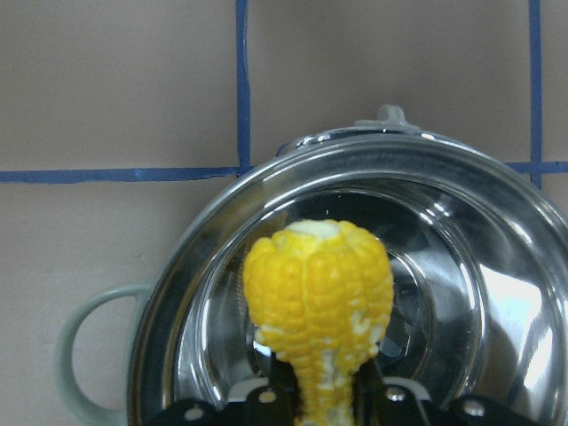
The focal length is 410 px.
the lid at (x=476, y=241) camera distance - 9.2 inches
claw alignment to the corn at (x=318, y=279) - 0.1 inches left, then 1.6 inches up
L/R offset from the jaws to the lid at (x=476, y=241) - 3.7 inches right
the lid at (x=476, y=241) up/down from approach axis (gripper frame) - 1.3 inches up
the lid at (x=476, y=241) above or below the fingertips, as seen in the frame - above
